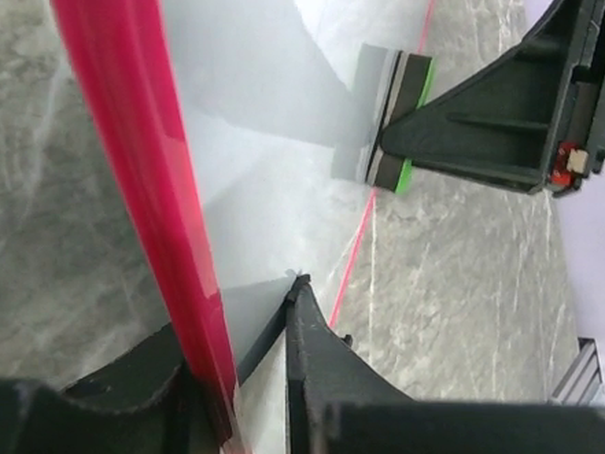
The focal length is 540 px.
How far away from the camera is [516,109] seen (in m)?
0.254

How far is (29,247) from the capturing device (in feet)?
0.765

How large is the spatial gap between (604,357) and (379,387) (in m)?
0.874

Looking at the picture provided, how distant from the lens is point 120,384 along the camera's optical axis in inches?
3.00

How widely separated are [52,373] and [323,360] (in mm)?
192

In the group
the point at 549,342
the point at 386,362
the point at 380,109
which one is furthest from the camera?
the point at 549,342

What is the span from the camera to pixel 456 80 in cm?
54.5

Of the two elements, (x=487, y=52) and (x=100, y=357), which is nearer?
(x=100, y=357)

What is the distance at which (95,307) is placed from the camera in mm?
254

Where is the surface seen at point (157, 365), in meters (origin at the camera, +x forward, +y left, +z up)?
(0.086, 0.024, -0.022)

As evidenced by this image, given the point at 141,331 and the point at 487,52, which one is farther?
the point at 487,52

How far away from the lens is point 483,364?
1.802ft

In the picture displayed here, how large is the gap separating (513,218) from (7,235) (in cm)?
54.6

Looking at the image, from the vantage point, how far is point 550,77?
0.820 feet

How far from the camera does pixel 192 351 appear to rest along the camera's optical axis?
86mm

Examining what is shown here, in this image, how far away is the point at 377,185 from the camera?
0.283 meters

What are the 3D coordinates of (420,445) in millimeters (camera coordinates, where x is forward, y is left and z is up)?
(34, -7, -14)

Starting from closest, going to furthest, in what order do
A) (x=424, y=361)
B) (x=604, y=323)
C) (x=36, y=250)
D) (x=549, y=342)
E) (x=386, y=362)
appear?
(x=36, y=250), (x=386, y=362), (x=424, y=361), (x=549, y=342), (x=604, y=323)

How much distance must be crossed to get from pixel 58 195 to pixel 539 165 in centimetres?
22.1

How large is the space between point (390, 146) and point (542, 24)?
0.087m

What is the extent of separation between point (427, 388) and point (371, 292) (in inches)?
4.63

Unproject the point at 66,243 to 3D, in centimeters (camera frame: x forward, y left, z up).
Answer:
(24.5, 11.0, -0.8)

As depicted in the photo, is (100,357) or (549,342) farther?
(549,342)
